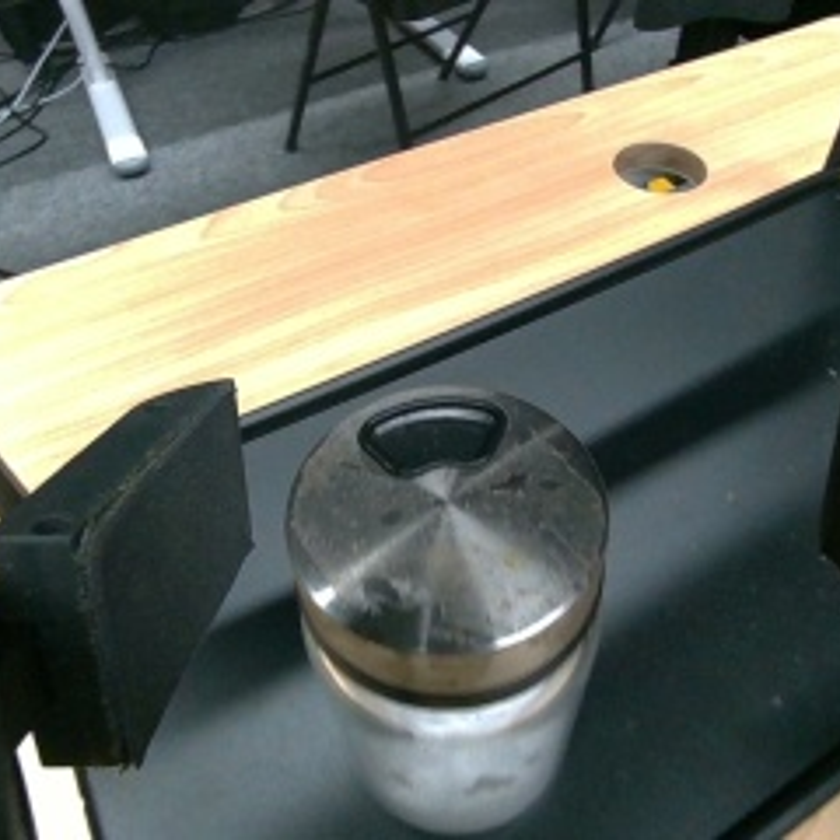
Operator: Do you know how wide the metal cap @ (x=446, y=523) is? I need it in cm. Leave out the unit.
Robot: 5.0
